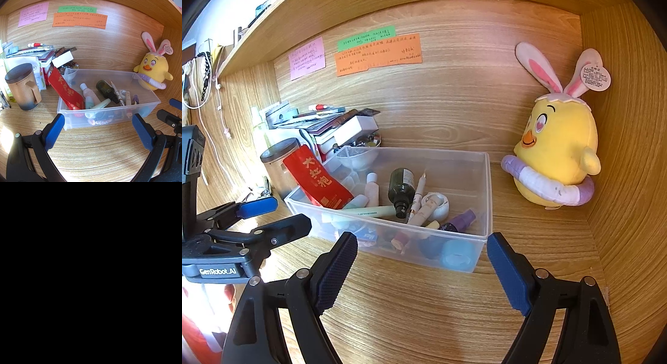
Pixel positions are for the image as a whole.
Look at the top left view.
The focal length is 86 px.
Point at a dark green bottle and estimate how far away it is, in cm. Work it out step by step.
Position in the image: (105, 88)
Edge pixels: (98, 81), (118, 103)
Span in pixels = √((118 - 98)² + (103 - 81)²) = 30 px
Real span ≈ 9.3 cm
Distance = focal length × real span / span in pixels = 86 × 9.3 / 30 = 26.7 cm
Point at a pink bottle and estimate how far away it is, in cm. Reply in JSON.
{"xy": [89, 93], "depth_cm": 25.9}
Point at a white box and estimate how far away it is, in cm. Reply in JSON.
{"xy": [63, 59], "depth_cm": 25.7}
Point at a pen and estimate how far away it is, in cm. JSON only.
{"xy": [116, 91], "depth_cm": 27.1}
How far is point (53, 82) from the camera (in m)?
0.138
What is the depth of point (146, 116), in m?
0.238
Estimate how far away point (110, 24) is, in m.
0.266
